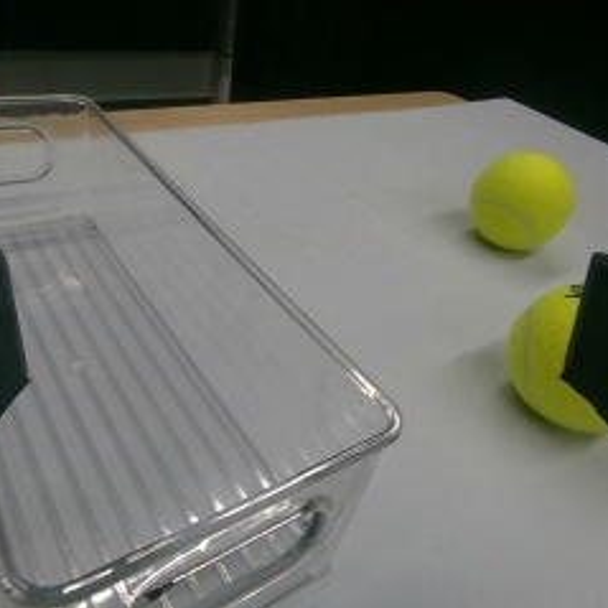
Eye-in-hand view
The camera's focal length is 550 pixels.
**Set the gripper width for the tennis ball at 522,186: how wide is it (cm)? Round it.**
6 centimetres

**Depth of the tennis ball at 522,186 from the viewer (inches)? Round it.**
14 inches

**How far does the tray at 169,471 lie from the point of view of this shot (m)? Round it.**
0.20 metres

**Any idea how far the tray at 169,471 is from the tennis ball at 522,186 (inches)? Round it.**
11 inches

